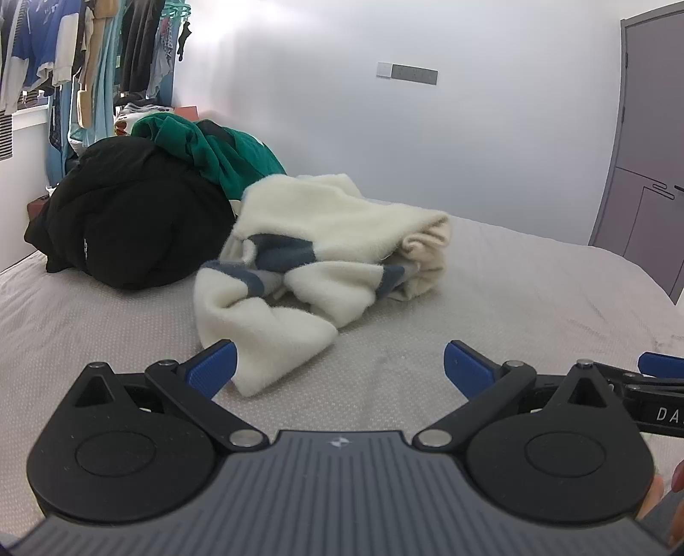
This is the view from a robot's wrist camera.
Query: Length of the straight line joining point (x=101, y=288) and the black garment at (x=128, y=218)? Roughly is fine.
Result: 0.13 m
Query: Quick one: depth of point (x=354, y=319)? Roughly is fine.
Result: 0.43 m
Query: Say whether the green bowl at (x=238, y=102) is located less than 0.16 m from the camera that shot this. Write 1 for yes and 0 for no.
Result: I can't tell, because I don't see any green bowl.
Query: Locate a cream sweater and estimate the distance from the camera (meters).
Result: (x=325, y=252), 0.43 m
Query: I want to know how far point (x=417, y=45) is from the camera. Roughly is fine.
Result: 1.48 m
